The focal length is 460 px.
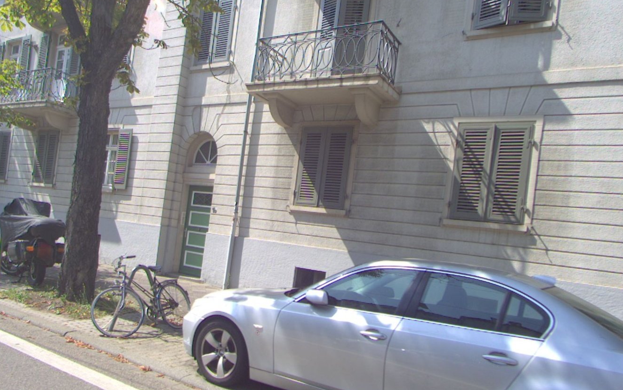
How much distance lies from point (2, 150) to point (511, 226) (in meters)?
16.9

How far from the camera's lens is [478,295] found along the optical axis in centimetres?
360

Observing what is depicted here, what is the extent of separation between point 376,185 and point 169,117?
6036 millimetres

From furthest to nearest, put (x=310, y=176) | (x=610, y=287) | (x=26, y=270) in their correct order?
(x=310, y=176) → (x=26, y=270) → (x=610, y=287)

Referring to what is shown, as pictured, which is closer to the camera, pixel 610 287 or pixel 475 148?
pixel 610 287

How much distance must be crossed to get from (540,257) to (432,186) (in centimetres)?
214

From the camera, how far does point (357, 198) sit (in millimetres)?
9612

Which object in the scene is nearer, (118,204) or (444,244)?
(444,244)

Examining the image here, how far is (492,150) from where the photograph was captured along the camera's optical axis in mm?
8460

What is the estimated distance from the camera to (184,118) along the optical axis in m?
12.4

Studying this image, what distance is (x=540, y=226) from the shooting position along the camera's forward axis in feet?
26.2

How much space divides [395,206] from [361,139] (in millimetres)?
1539

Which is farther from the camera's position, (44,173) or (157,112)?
(44,173)

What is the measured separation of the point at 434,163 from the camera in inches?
353

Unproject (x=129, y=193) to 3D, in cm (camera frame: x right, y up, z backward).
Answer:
(-508, 6, -1264)

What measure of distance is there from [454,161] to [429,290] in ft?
17.6

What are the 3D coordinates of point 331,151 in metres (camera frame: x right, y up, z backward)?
(0.41, 0.87, -10.02)

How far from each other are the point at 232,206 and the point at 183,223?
1937 mm

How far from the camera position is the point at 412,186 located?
909 centimetres

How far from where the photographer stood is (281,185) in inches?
415

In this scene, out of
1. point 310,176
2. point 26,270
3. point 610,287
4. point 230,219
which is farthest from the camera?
point 230,219

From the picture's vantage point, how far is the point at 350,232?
9579 millimetres

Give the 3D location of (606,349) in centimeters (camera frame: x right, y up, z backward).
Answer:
(194, -98, -314)
